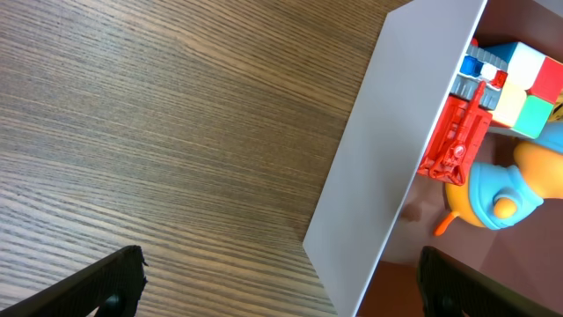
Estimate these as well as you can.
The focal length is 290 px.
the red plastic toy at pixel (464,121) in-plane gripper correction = Right by 0.100m / up by 0.022m.
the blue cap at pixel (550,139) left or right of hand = Right.
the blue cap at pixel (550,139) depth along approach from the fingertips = 0.108m.
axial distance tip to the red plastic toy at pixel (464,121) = 0.078m.
